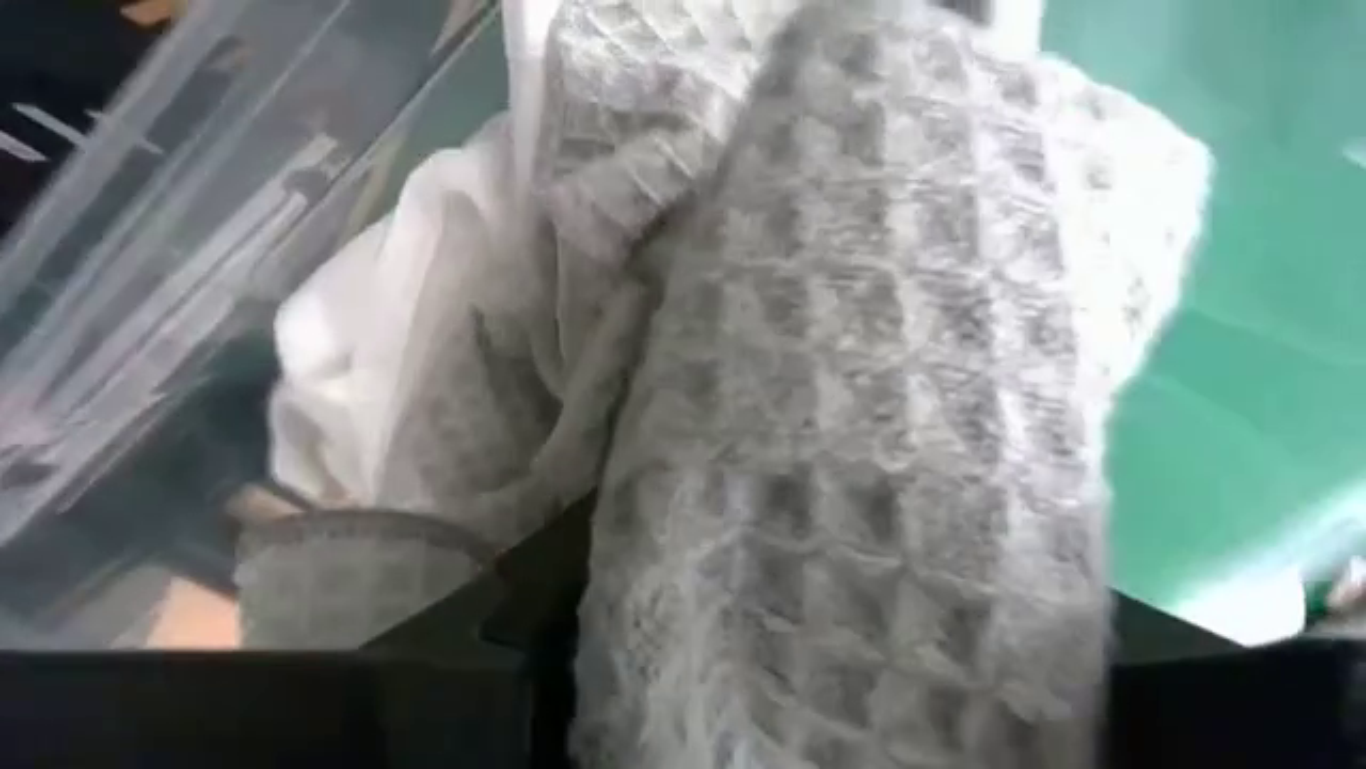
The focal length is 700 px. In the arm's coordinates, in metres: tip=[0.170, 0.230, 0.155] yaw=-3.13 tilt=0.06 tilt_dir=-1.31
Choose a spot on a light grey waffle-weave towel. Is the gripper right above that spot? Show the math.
Light grey waffle-weave towel: pixel (918, 259)
Spot straight below the gripper: (759, 506)
Offset right in the image: about 0.012 m
Offset up in the image: about 0.042 m
Image right, in the arm's axes = (cos(yaw), sin(yaw)) = (cos(-3.13), sin(-3.13)) = (-1.000, -0.012)
Image up, in the arm's axes = (-sin(yaw), cos(yaw)) = (0.012, -1.000)
Move = offset right * image right + offset up * image up = 0.012 * (-1.000, -0.012) + 0.042 * (0.012, -1.000) = (-0.011, -0.042) m
New position = tip + move = (0.170, 0.230) + (-0.011, -0.042) = (0.159, 0.188) m
Length of the move = sqrt((-0.011)^2 + (-0.042)^2) = 0.043 m
Lined up (within 0.02 m)? 0.043 >= 0.02, so no
